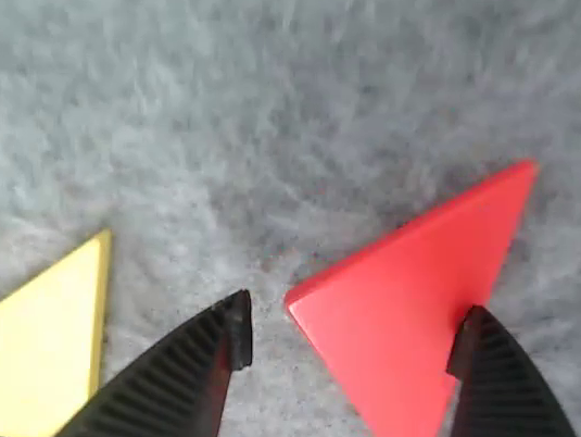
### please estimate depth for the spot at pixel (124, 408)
The spot at pixel (124, 408) sits about 0.085 meters away.

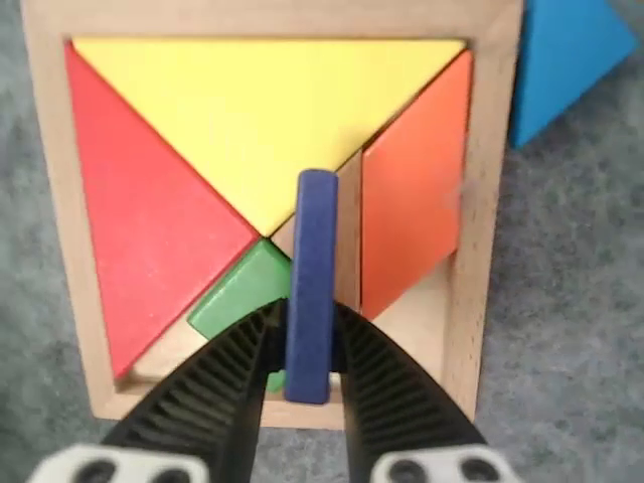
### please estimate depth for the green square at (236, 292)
The green square at (236, 292) sits about 0.136 meters away.

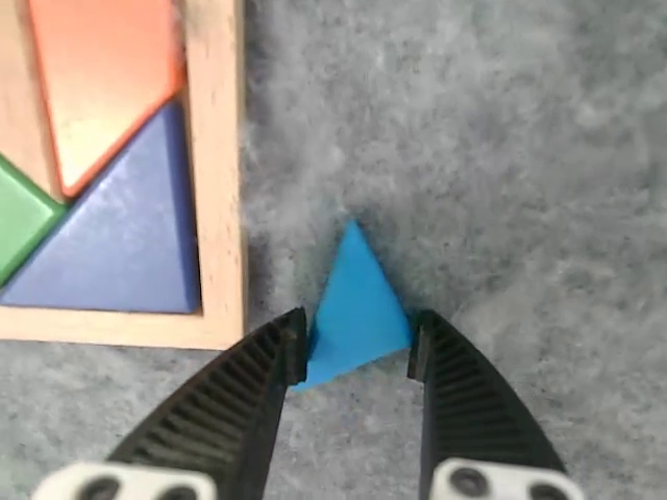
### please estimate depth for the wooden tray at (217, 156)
The wooden tray at (217, 156) sits about 0.108 meters away.

